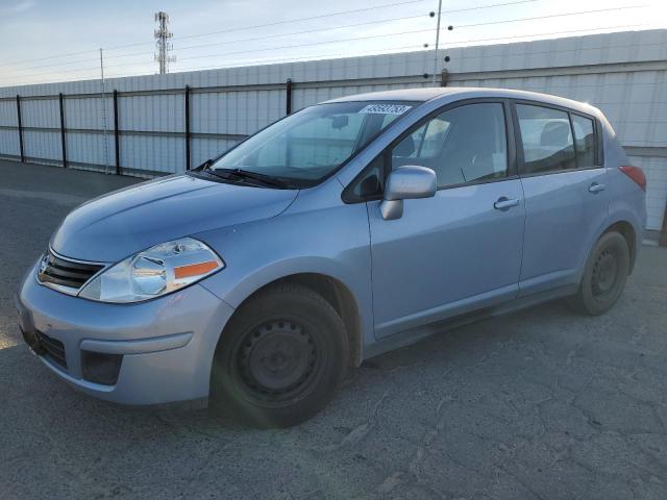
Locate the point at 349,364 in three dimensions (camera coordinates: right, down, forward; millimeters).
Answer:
(87, 617, 2969)

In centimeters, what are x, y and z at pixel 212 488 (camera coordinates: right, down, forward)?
(-50, 98, 226)

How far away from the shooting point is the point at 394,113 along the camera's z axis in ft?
10.5

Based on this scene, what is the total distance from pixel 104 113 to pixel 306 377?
17.2 metres

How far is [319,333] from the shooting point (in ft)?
8.80

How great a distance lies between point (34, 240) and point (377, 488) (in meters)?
6.02

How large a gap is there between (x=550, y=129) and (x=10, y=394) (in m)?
3.79

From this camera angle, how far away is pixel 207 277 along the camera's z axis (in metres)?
2.33

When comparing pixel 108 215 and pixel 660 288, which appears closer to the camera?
pixel 108 215

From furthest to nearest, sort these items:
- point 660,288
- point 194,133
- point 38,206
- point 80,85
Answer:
point 80,85
point 194,133
point 38,206
point 660,288

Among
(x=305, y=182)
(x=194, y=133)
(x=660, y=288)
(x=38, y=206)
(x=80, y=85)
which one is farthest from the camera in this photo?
(x=80, y=85)

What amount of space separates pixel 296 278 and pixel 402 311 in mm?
685

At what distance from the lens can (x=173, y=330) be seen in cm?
227

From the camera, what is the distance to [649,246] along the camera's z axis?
307 inches

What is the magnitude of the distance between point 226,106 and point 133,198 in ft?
37.1

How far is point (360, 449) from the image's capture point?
2555 mm

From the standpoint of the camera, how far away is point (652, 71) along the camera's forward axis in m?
7.55

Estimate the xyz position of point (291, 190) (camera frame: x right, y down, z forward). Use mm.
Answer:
(-213, -302, 2766)

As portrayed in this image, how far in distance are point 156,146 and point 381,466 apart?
48.7 ft

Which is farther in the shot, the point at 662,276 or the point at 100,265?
the point at 662,276

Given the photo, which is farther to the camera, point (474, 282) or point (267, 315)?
point (474, 282)

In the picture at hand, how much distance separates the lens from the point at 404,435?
2678mm

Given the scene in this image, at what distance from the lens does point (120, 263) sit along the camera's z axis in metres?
2.36
